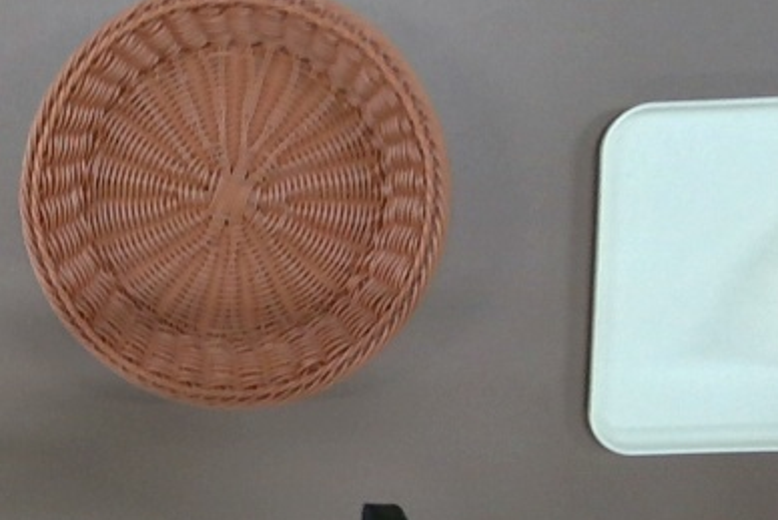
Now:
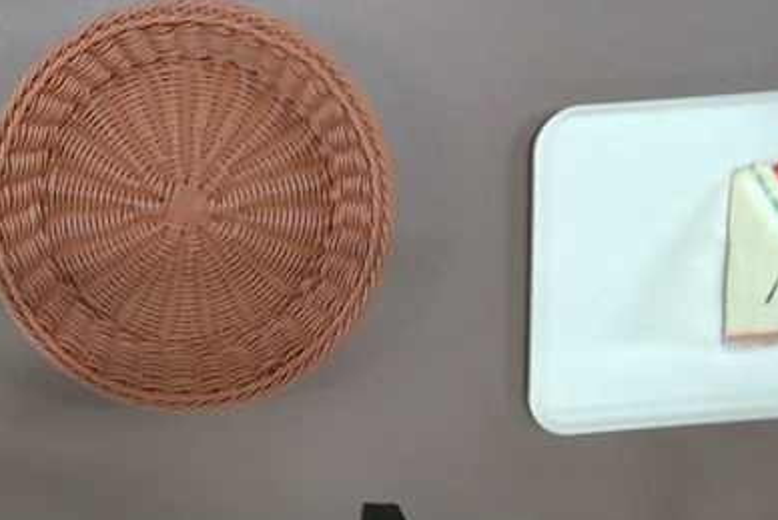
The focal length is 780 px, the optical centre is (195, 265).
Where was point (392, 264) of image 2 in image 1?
[444, 264]
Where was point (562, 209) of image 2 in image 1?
[630, 213]
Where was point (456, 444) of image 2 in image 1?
[507, 459]
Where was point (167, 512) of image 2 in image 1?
[200, 514]
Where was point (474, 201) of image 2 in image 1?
[534, 201]
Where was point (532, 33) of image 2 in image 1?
[602, 25]
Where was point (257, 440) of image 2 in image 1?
[296, 444]
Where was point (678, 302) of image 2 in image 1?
[758, 317]
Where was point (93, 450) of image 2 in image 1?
[126, 445]
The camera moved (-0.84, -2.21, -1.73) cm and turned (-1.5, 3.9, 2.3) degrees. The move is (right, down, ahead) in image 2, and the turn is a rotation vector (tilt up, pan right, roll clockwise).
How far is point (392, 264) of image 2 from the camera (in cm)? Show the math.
Same point in image 1: (444, 264)
Lens distortion: small
With the camera's turn undone = (444, 264) rotated by (1.5, -3.9, -2.3) degrees = (386, 235)
Shift in y = 235 - 264 = -29 px
Pixels from centre = 235 - 265 = -30 px
Depth = (focal length * move down - pixels from centre * move ahead) / shift = (780 * (-2.21) - (-30) * (-1.73)) / (-29) = (-1723.8 - 51.9) / (-29) = -1775.7 / (-29) = 61.2 cm
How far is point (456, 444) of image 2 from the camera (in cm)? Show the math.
Same point in image 1: (507, 459)
Lens distortion: small
With the camera's turn undone = (507, 459) rotated by (1.5, -3.9, -2.3) degrees = (452, 422)
Shift in y = 422 - 444 = -22 px
Pixels from centre = 422 - 265 = 157 px
Depth = (focal length * move down - pixels from centre * move ahead) / shift = (780 * (-2.21) - 157 * (-1.73)) / (-22) = (-1723.8 - (-271.61)) / (-22) = -1452.19 / (-22) = 66.0 cm
